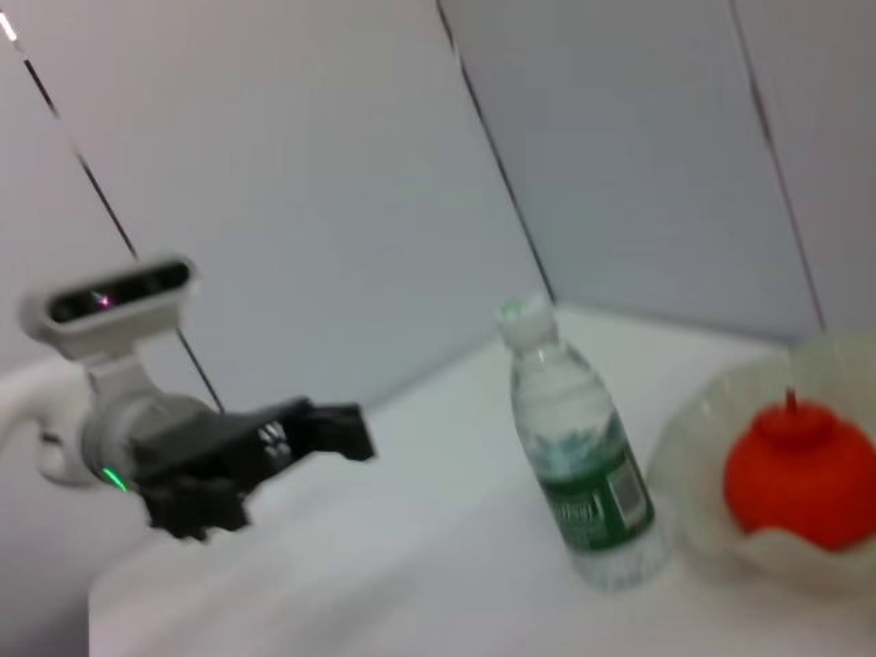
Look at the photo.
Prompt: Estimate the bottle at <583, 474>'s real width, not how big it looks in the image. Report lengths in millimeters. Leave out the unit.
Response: 59

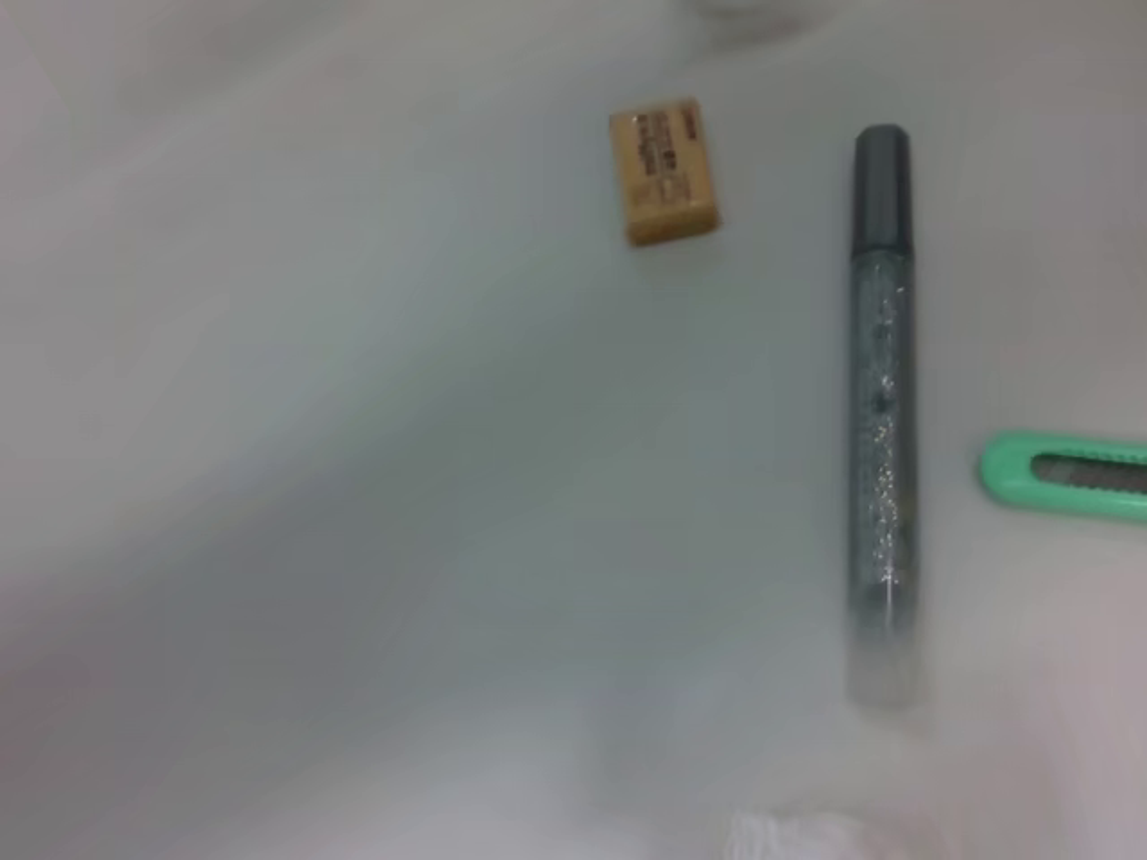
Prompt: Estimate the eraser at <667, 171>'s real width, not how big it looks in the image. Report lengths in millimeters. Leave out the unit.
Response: 22

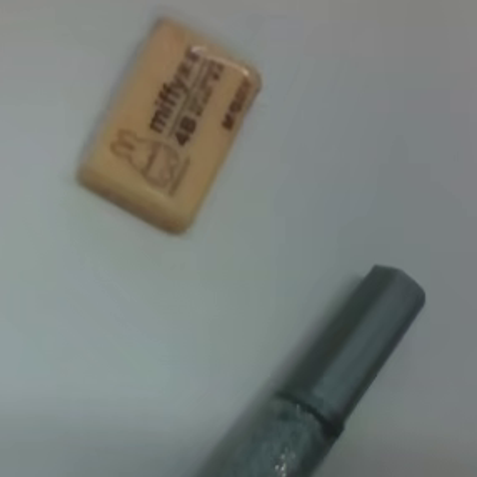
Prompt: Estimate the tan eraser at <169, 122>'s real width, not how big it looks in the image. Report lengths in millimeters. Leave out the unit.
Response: 23

